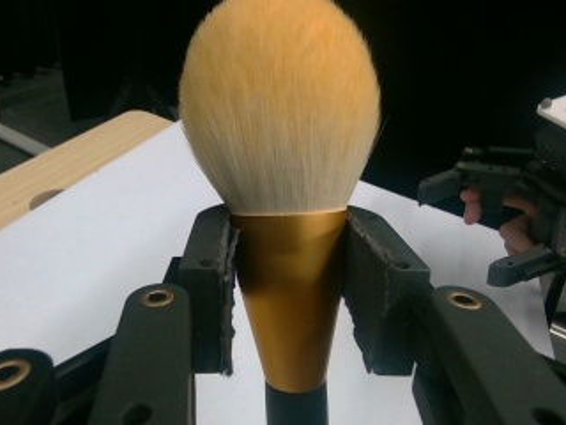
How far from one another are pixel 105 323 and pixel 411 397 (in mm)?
243

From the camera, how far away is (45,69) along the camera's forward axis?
6.784 ft

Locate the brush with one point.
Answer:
[280, 107]

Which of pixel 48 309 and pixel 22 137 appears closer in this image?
pixel 48 309

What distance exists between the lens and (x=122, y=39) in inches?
53.98

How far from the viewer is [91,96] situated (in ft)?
4.72

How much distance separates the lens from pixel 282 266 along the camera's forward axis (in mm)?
86

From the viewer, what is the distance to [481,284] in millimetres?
425

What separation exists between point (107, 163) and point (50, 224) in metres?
0.15

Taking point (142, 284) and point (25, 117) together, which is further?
point (25, 117)

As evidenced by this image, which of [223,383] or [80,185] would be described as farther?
[80,185]

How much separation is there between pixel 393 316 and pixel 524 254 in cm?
24.4

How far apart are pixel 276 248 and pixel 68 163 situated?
46.1 centimetres

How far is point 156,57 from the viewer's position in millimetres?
1410

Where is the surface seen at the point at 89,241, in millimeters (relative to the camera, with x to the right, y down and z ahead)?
(-180, 27, 341)

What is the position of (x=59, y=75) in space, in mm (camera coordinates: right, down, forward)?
(-1268, -778, 2057)

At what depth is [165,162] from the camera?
467mm

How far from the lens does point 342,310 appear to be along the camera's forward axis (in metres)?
0.35
